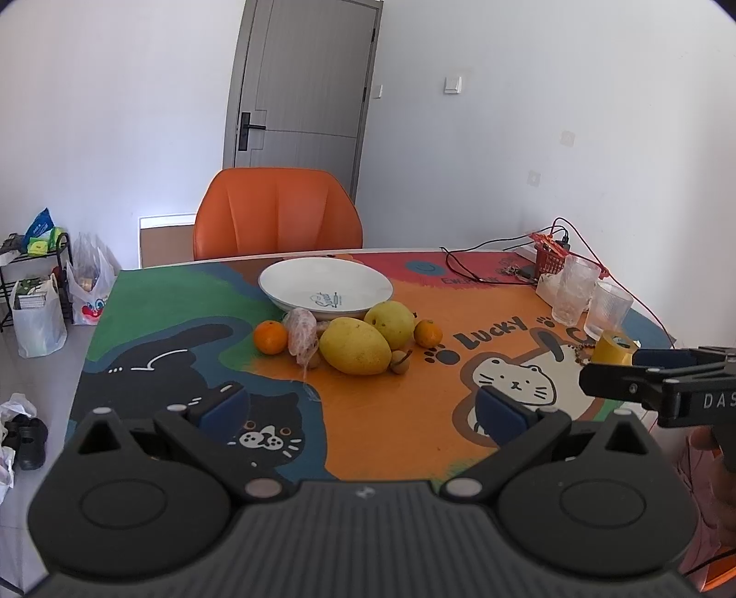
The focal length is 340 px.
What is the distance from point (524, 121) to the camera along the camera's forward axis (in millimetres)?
1011

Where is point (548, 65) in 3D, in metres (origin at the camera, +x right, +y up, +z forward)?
(0.654, 0.855, 0.849)

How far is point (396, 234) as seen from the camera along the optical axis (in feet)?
6.074

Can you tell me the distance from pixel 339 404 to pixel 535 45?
1.358 metres

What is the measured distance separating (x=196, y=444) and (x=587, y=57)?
1312 mm

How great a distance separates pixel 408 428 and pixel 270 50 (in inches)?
82.34

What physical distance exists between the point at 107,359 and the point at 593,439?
1.467 feet

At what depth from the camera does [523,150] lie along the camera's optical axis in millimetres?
1050

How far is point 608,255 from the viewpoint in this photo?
832 mm

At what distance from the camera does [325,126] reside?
1.918 meters

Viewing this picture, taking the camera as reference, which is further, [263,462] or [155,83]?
[155,83]

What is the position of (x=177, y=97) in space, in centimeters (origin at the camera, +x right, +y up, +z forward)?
(-102.9, 115.7, 141.3)

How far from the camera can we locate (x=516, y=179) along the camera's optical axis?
1.104 metres

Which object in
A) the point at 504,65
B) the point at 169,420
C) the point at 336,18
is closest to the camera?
the point at 169,420

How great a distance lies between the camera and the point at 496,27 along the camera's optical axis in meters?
0.978

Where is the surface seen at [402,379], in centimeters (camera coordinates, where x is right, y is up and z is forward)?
(4.5, -8.4, 38.8)

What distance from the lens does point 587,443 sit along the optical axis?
7.6 centimetres

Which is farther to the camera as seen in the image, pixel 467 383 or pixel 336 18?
pixel 336 18

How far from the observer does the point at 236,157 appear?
1.755 meters

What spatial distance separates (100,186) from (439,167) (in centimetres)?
184.0

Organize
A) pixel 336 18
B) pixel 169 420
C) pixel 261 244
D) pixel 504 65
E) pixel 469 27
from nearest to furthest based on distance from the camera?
pixel 169 420, pixel 261 244, pixel 504 65, pixel 469 27, pixel 336 18

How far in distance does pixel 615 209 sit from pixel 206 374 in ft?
3.559
